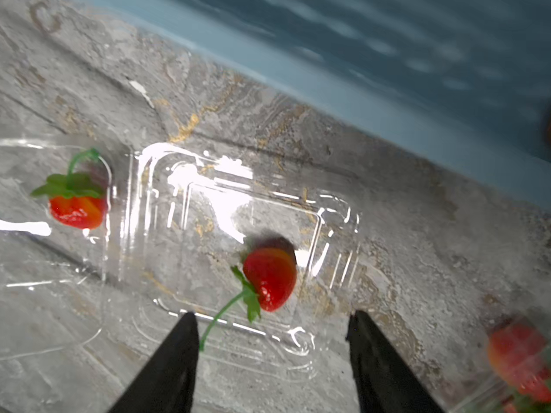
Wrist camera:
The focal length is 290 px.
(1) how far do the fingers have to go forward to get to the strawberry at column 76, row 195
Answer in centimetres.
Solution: About 5.1 cm, forward only.
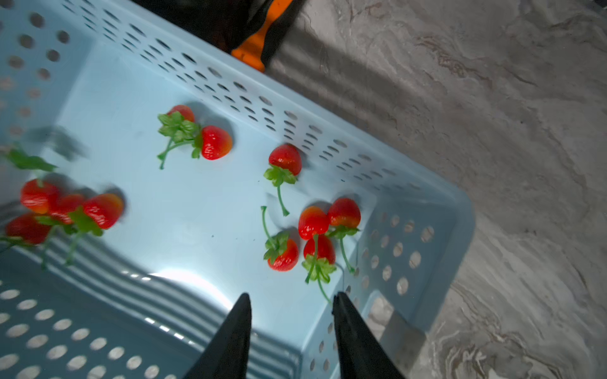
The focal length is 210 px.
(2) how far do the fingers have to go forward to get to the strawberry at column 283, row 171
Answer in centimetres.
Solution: About 8.9 cm, forward only.
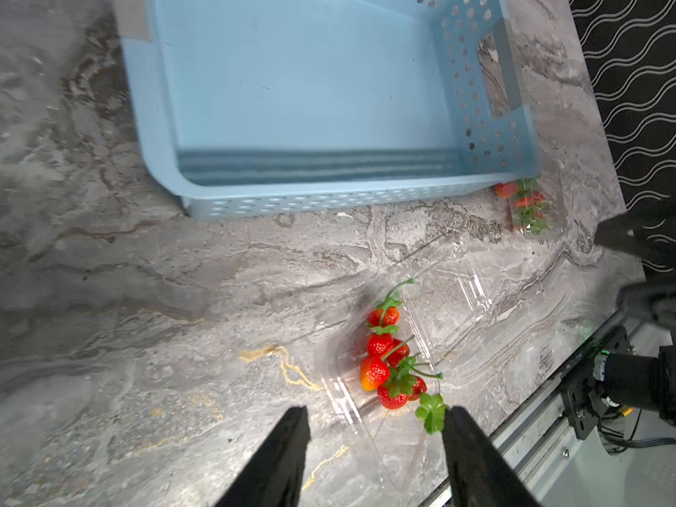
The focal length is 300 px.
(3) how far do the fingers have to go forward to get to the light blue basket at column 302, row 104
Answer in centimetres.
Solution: About 21.7 cm, forward only.
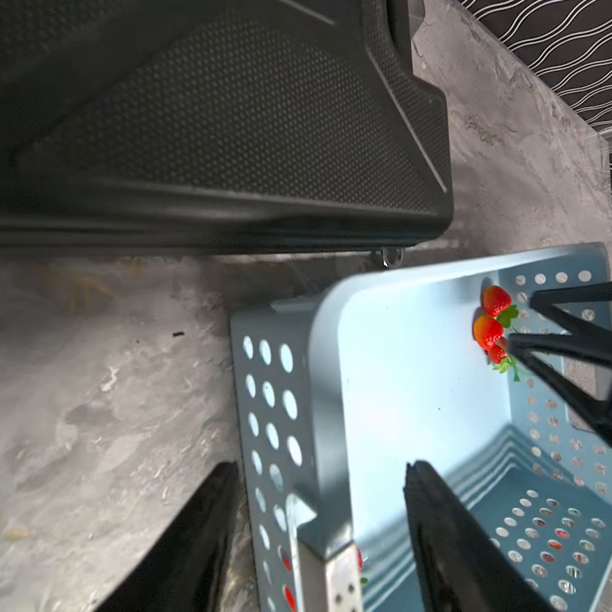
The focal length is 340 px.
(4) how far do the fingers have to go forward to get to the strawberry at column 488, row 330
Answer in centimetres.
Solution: About 18.5 cm, forward only.
